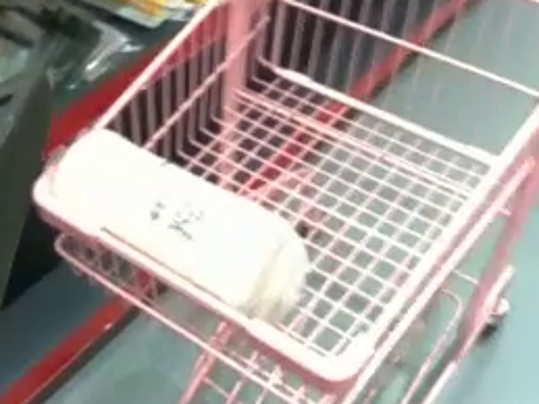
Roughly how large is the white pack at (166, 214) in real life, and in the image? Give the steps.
Actual size ≈ 22.6 cm
Edges: (59, 158), (298, 285)
Size in the image = √((298 - 59)² + (285 - 158)²) = 271 px
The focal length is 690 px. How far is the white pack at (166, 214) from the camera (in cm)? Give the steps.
Distance = focal length · actual size / size in the image = 690 · 22.6 / 271 = 57.5 cm
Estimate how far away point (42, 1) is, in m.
1.102
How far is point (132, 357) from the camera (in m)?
1.221
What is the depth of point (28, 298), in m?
1.179
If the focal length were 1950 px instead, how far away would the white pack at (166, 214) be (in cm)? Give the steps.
Distance = focal length · actual size / size in the image = 1950 · 22.6 / 271 = 162.6 cm
